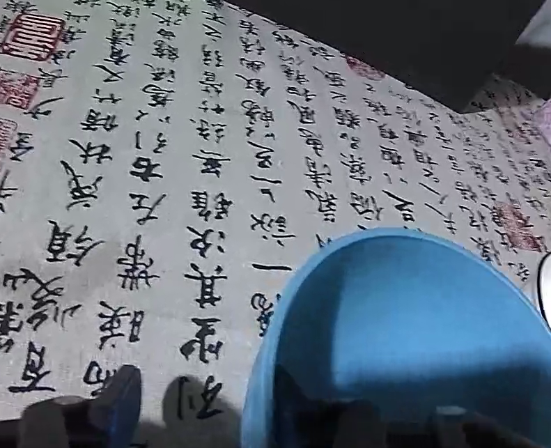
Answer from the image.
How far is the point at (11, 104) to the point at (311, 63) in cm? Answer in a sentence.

Measured point to point, the point at (11, 104) and the point at (311, 63) are 26.0 cm apart.

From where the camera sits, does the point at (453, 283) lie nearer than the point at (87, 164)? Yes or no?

yes

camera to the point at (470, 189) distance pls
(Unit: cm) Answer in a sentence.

Along the camera's viewing axis, the point at (470, 189) is 42.1 cm out.

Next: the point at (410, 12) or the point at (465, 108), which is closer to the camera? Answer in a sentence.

Of the point at (410, 12) and the point at (465, 108), nearest the camera position is the point at (410, 12).

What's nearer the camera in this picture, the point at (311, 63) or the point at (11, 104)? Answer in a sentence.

Of the point at (311, 63) and the point at (11, 104), nearest the camera position is the point at (11, 104).

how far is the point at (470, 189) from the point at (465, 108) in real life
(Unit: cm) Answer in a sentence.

The point at (470, 189) lies at a distance from the point at (465, 108) of about 15.6 cm.

